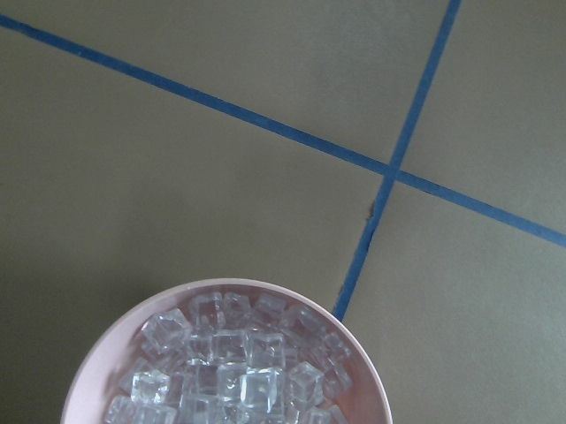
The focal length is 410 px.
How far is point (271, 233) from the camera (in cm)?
35.2
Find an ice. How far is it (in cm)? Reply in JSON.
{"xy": [165, 329], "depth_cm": 29.0}
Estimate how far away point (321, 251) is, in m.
0.35
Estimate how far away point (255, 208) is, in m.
0.35
